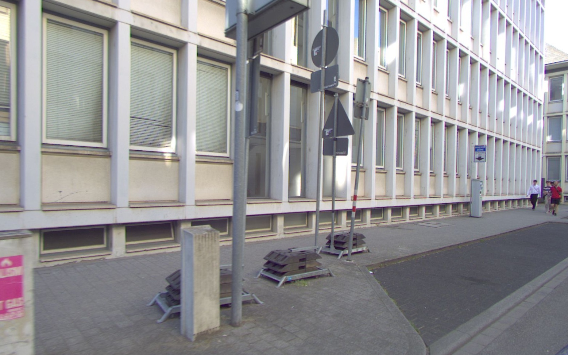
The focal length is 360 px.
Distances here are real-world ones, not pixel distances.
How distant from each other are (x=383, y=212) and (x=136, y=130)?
8681mm

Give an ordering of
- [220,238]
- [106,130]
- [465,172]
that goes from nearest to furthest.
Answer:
[106,130] → [220,238] → [465,172]

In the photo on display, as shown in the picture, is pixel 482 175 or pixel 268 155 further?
pixel 482 175

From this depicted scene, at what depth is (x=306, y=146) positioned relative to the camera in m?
9.79

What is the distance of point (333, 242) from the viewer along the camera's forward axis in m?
7.10

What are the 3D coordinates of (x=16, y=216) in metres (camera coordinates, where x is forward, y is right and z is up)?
(4.93, -3.80, -0.53)

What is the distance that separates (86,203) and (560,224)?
1752cm

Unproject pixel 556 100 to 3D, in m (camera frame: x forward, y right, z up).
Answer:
(32.54, 23.17, 6.30)

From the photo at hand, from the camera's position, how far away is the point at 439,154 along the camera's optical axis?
49.8 ft

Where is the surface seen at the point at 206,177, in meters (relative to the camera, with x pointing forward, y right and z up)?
(7.42, -1.61, 0.00)

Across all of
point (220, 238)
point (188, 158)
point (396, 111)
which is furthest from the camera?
point (396, 111)

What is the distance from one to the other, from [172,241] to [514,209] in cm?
2023

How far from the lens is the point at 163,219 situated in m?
6.72

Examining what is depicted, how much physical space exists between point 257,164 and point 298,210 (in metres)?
3.60

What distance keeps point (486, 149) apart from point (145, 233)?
15.3 metres

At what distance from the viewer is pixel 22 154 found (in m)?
5.08

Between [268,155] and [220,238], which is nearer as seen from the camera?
[220,238]

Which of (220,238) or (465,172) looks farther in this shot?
(465,172)

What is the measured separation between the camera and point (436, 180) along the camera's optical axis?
1513 cm

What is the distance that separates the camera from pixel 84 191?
19.0ft

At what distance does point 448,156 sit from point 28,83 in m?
15.4

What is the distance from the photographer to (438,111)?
14.6 meters

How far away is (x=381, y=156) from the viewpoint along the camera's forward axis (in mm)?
12529
